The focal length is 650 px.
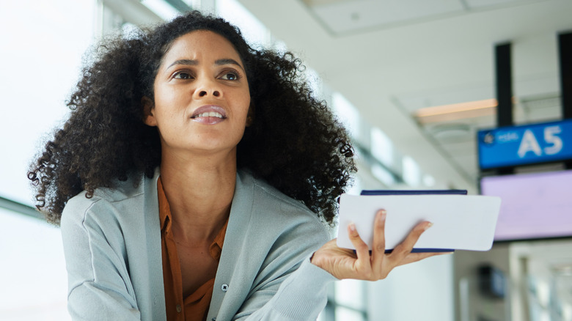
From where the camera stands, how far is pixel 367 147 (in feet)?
33.0

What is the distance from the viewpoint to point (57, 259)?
3.52 metres

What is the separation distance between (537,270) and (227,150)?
15.7 metres

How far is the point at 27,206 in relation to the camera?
3.28 m

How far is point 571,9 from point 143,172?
4594mm

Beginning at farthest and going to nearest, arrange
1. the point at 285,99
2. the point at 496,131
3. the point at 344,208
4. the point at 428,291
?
the point at 428,291 → the point at 496,131 → the point at 285,99 → the point at 344,208

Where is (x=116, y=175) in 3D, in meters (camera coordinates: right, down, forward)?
(-0.51, 0.05, 1.96)

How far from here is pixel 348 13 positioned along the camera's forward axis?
5.44 m

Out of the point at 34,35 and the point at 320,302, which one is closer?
the point at 320,302

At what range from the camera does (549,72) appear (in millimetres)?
6605

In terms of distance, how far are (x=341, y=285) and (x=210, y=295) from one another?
808 cm

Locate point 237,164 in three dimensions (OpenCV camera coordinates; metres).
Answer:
(-0.16, 0.01, 2.17)

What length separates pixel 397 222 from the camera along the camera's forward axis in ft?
4.87

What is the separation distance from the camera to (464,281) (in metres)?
7.91

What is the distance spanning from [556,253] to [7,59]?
43.5 feet

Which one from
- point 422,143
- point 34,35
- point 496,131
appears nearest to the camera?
point 34,35

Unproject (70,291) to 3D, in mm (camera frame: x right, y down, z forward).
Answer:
(-572, 347, 1710)

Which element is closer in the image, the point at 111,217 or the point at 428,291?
the point at 111,217

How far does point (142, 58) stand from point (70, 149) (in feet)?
1.21

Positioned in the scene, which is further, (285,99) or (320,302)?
(285,99)

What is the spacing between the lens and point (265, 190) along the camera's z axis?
80.4 inches

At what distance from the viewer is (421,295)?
34.7 feet

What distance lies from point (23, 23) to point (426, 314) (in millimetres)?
8559
